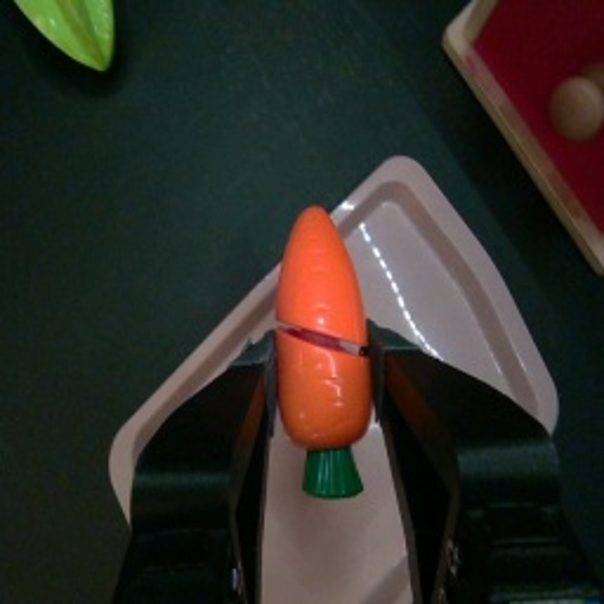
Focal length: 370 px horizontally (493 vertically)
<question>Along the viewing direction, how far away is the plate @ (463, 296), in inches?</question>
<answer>8.4 inches or so.</answer>
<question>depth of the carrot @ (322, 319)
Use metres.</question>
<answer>The carrot @ (322, 319) sits about 0.127 metres away.</answer>
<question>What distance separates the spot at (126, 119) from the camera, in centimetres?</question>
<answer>22.0 centimetres.</answer>
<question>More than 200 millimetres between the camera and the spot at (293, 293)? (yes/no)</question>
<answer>No</answer>
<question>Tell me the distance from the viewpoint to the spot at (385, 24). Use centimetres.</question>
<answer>Somewhere near 23.4 centimetres.</answer>
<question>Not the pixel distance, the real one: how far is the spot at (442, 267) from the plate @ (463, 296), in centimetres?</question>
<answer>Somewhere around 1.7 centimetres.</answer>
